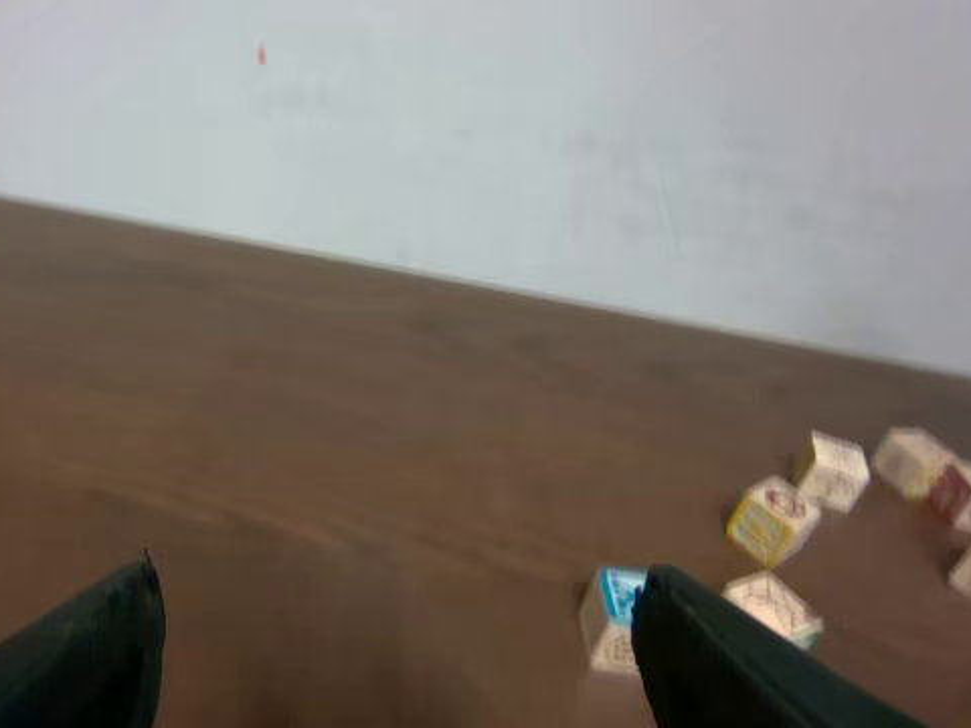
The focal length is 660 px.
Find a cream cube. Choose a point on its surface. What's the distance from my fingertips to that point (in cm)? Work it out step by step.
Where the fingertips would meet: pixel (394, 598), depth ≈ 9.5 cm
Cream cube: pixel (834, 466), depth ≈ 39.0 cm
Ahead = object depth - fingertip depth = 39.0 - 9.5 = 29.5 cm
Right of the fingertips ≈ 26.0 cm
Down from the fingertips ≈ 2.6 cm
Total distance = √(ahead² + right² + down²) = √(29.5² + 26.0² + 2.6²) = 39.4 cm
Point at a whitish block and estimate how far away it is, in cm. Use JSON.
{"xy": [757, 593], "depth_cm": 29.3}
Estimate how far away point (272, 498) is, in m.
0.34
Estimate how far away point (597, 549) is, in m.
0.35
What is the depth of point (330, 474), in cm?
36.7
